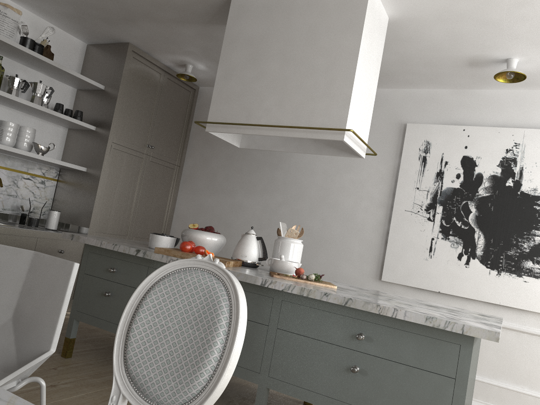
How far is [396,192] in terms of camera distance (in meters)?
3.84

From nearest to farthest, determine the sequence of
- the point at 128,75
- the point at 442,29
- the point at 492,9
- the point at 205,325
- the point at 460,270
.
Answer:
the point at 205,325, the point at 492,9, the point at 442,29, the point at 460,270, the point at 128,75

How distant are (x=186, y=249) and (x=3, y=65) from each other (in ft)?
8.03

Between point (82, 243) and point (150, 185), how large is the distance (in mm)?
927

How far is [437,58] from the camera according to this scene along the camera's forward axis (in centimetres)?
330

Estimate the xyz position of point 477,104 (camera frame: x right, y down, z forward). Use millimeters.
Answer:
(1641, -778, 3699)

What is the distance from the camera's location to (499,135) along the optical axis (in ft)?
11.7

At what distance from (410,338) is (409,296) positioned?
190cm

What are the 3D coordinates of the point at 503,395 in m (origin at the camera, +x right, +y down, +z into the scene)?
(1.64, 1.36, 3.30)

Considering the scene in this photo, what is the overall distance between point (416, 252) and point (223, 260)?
1.93 m

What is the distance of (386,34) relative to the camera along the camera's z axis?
10.1 feet

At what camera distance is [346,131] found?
7.87 feet

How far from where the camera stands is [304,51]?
265 centimetres

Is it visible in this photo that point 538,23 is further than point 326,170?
No

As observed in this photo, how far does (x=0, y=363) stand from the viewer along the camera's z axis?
4.14 feet

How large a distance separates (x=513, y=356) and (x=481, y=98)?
195 cm

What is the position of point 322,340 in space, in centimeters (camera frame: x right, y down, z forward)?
(23, 61, 206)

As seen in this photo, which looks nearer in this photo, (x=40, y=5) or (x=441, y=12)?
(x=441, y=12)

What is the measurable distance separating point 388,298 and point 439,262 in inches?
58.2

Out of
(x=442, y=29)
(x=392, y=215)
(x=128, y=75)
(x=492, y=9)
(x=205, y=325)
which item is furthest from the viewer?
(x=128, y=75)

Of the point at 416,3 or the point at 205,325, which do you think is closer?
the point at 205,325

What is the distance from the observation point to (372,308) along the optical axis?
1.89 m

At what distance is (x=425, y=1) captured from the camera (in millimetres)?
2628
